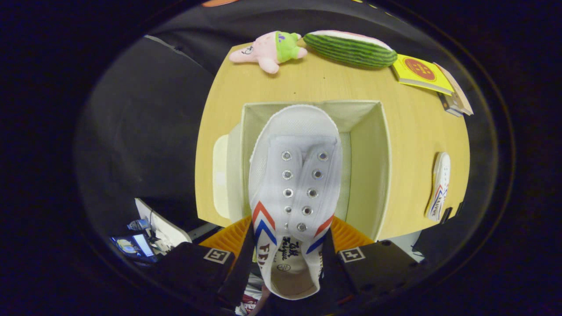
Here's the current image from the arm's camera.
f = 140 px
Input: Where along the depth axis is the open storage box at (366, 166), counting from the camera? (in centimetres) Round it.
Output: The depth is 20 cm.
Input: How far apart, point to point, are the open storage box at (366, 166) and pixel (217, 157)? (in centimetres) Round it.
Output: Somewhere around 35 cm.
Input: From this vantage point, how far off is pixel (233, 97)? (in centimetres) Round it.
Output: 37 cm.
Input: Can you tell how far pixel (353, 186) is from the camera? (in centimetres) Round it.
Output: Looks like 26 cm.
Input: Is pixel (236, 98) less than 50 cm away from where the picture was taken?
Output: yes
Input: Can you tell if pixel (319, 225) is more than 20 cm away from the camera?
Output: no
